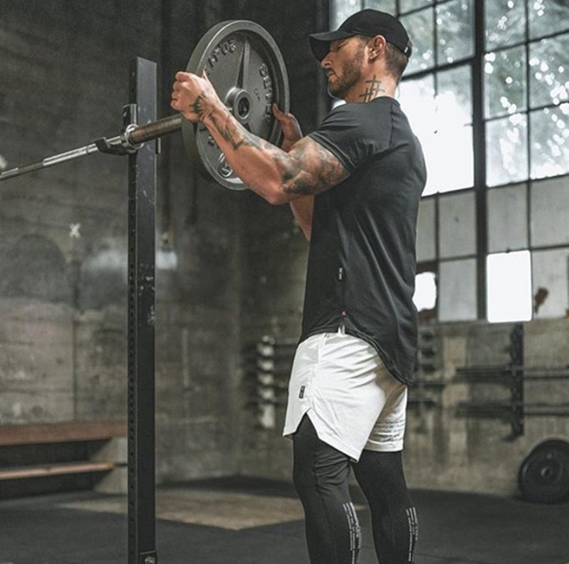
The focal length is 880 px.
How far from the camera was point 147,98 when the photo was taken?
2156 millimetres

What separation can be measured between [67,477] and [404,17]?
395 cm

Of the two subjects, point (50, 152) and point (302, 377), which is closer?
point (302, 377)

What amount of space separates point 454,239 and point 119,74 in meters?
2.68

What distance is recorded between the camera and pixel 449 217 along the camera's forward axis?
5875mm

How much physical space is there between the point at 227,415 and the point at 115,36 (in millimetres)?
3009

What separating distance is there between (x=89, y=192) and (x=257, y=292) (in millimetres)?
1602

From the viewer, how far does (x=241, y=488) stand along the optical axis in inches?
238

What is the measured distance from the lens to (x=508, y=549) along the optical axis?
361cm

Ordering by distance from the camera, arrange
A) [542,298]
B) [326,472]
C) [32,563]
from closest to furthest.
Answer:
[326,472]
[32,563]
[542,298]

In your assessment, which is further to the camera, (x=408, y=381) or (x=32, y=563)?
(x=32, y=563)

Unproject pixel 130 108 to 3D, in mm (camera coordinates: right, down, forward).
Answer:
(-375, -422, 2127)

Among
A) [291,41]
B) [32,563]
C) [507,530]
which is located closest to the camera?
[32,563]

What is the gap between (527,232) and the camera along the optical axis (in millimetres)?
5492

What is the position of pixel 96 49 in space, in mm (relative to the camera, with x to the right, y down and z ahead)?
(-1330, -1652, 6215)

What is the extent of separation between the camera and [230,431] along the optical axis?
6988 millimetres

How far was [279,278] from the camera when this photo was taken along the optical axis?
6.81 m

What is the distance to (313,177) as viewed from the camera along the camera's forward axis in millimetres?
1429

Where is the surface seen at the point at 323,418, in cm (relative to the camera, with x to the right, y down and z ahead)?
(6, 22, 142)

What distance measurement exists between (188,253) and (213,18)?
74.3 inches

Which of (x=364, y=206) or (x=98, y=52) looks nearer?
(x=364, y=206)

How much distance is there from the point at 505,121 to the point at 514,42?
511mm

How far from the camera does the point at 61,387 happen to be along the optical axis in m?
5.82
